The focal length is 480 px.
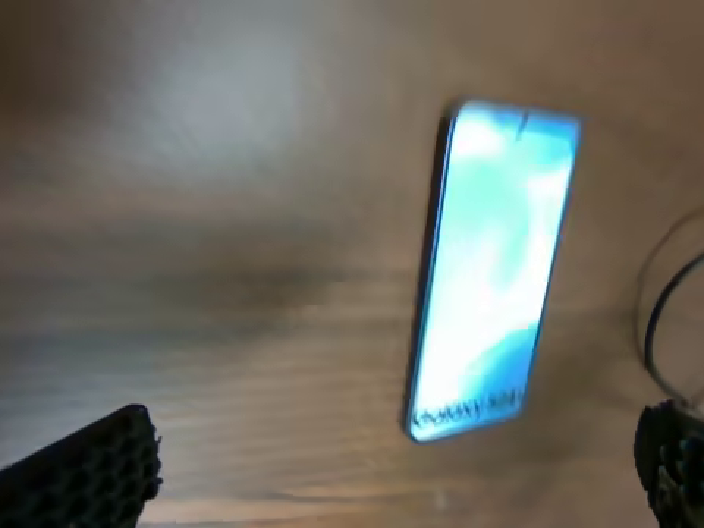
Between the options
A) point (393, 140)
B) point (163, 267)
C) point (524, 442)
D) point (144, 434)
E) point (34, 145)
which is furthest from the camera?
point (524, 442)

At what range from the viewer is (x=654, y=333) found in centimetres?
31.6

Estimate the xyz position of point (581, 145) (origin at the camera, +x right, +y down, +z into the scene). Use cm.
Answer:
(12.0, -6.1, 23.9)

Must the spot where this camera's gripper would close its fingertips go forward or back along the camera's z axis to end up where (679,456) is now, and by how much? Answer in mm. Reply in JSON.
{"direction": "back", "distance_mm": 22}

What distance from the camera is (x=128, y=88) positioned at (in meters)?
0.15

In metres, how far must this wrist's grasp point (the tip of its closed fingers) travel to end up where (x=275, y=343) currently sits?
0.11

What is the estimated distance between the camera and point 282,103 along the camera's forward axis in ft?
0.57

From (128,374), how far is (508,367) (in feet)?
0.59

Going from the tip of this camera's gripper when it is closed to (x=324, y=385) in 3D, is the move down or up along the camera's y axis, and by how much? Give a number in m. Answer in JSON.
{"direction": "down", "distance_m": 0.020}

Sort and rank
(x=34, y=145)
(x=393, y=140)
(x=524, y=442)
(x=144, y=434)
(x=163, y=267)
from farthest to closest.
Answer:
(x=524, y=442), (x=393, y=140), (x=163, y=267), (x=34, y=145), (x=144, y=434)

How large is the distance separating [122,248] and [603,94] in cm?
23.4

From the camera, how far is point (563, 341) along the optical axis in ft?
0.91

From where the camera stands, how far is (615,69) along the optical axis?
0.23 m

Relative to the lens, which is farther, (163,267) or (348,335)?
(348,335)

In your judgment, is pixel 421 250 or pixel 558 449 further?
pixel 558 449

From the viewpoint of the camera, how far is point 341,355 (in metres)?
0.21

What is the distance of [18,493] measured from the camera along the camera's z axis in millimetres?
68

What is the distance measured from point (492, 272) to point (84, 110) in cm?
17.4

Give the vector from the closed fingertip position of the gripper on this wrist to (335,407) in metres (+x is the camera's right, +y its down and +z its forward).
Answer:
(-0.014, 0.031, 0.124)

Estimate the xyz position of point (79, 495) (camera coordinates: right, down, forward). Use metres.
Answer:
(-0.043, 0.037, 0.079)

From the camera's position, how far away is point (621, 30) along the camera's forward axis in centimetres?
22.9

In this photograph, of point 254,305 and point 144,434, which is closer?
point 144,434

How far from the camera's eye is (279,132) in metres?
0.18

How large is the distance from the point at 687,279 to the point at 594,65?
18.0cm

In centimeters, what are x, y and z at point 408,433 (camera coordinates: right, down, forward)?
(2.9, 8.5, 23.8)

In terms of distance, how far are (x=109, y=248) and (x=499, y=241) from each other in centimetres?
16.1

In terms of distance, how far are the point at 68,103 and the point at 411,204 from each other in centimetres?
12.7
